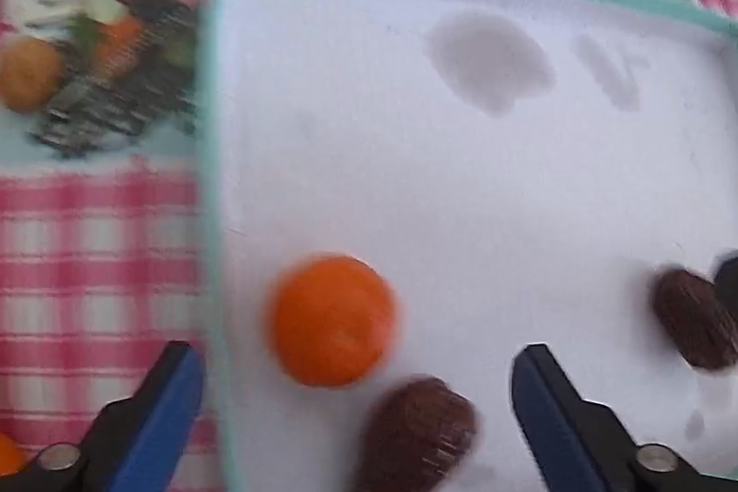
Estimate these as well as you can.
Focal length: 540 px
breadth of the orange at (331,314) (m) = 0.037
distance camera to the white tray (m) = 0.193
